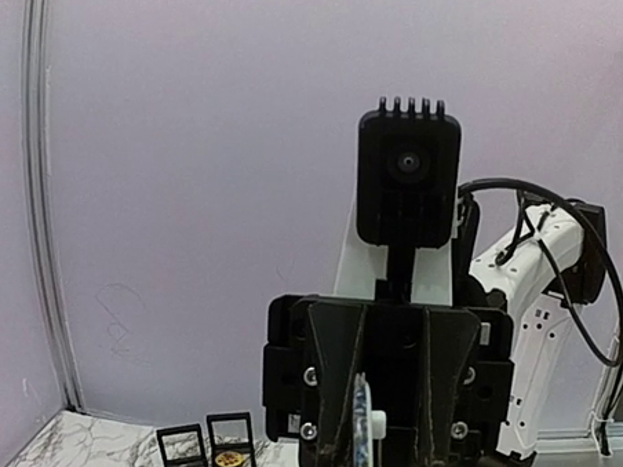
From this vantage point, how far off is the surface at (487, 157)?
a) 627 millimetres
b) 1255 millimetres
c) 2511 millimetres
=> a
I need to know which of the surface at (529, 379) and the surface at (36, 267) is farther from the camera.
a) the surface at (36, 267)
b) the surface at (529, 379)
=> a
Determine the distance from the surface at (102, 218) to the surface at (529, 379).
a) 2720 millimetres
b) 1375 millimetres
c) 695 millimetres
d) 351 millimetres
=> c
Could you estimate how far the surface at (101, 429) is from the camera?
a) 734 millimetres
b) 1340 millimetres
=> a
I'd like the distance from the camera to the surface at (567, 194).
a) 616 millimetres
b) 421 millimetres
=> a
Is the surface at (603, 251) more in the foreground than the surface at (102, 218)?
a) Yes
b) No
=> a
